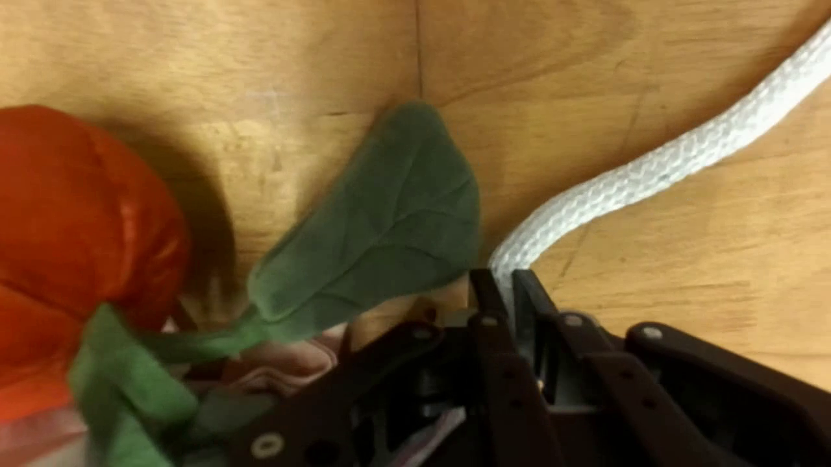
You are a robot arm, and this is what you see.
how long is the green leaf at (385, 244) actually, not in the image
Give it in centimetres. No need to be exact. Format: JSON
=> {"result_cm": 8}
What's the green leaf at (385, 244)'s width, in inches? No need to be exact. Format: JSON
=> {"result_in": 2}
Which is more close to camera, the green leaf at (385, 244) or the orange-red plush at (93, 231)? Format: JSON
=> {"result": "orange-red plush"}
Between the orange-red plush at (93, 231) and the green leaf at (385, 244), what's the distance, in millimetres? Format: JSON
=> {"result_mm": 77}
